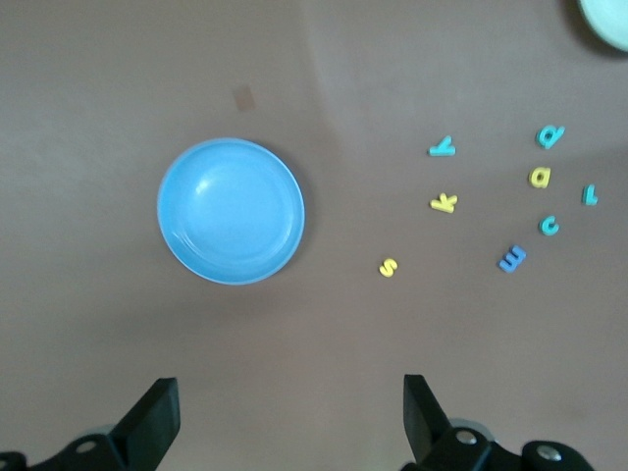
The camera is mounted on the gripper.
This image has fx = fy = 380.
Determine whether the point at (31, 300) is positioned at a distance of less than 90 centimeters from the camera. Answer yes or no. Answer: Yes
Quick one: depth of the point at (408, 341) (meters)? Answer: 0.582 meters
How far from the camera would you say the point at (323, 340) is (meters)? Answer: 0.580 meters
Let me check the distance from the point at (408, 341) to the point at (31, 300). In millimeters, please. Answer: 571 millimeters
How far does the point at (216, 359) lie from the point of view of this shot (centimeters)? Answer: 58.7 centimeters
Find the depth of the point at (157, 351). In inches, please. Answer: 23.0 inches
